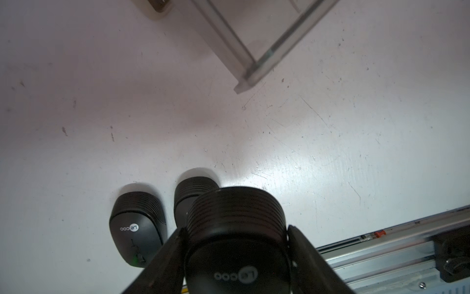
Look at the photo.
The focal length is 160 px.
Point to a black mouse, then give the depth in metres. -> 236,254, 0.079 metres
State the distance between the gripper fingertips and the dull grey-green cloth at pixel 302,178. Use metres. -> The camera can't see the dull grey-green cloth from here.
